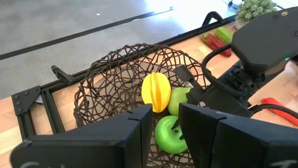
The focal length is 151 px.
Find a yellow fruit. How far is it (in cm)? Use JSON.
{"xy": [156, 91], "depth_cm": 36.9}
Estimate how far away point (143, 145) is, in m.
0.070
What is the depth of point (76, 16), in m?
1.923
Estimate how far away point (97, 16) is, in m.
1.979
